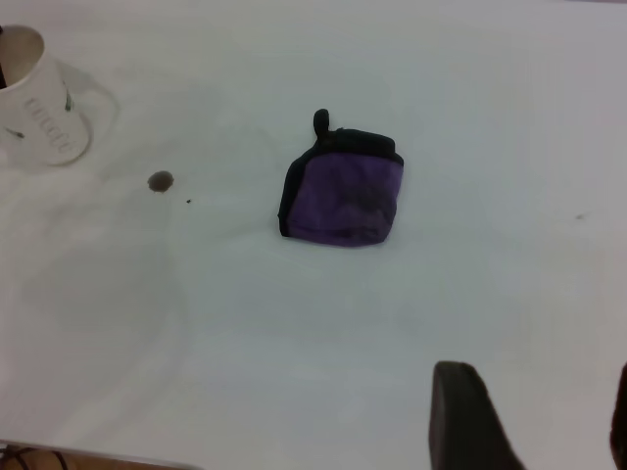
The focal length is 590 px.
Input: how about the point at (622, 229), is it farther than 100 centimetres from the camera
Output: no
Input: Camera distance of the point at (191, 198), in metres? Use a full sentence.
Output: Relative to the camera, the point at (191, 198) sits at a depth of 0.580 metres.
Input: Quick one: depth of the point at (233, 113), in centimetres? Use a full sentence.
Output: In this image, the depth of the point at (233, 113) is roughly 63.5 centimetres.
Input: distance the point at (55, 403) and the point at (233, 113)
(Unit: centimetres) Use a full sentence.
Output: The point at (55, 403) and the point at (233, 113) are 33.1 centimetres apart.
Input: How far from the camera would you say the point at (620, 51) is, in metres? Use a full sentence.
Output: Looking through the camera, the point at (620, 51) is about 0.643 metres away.
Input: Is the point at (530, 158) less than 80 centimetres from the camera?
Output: yes
